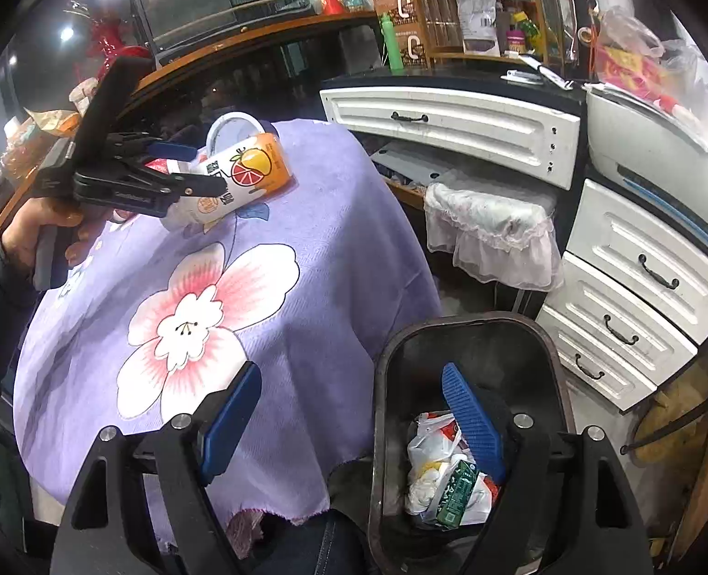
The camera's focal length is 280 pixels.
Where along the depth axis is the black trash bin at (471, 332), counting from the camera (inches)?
12.7
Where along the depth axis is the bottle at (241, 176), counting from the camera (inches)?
8.9
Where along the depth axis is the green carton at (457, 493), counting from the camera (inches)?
12.6
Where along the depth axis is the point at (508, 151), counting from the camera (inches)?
17.9
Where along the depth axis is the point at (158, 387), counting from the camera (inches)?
5.4
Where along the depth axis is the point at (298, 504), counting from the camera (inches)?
6.9
